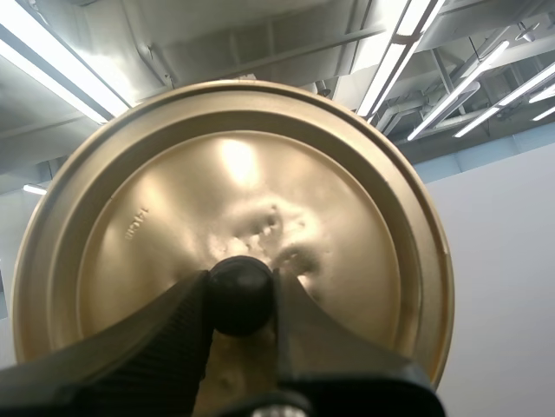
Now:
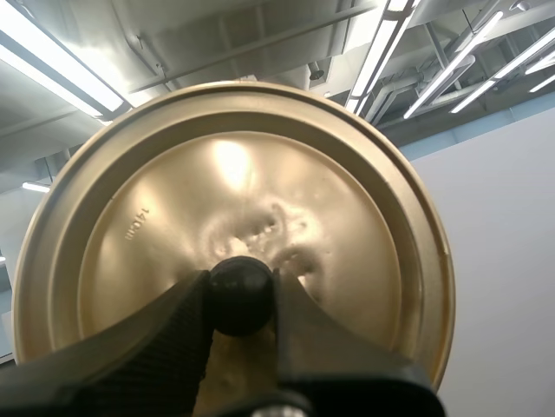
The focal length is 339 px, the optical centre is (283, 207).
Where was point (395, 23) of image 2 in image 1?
[403, 46]
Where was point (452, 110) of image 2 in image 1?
[455, 134]
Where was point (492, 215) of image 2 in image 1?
[503, 244]
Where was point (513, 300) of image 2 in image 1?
[524, 335]
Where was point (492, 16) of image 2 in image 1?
[499, 45]
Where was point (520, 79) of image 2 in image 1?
[524, 107]
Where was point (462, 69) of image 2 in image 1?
[467, 95]
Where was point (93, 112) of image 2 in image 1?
[98, 118]
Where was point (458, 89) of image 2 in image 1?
[462, 114]
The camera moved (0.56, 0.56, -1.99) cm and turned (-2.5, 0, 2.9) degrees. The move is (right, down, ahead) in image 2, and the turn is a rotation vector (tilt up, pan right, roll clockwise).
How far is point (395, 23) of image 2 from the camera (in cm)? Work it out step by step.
Match in image 1: (403, 46)
Lens distortion: small
Without the rotation = (403, 46) rotated by (2.5, 0, -2.9) degrees = (397, 21)
Shift in x = 397 − 395 = 2 px, too small to triangulate
Estimated depth ≈ 231.5 cm
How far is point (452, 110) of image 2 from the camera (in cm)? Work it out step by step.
Match in image 1: (455, 134)
Lens distortion: small
Without the rotation = (455, 134) rotated by (2.5, 0, -2.9) degrees = (453, 110)
Shift in x = 453 − 452 = 1 px, too small to triangulate
Estimated depth ≈ 509.7 cm
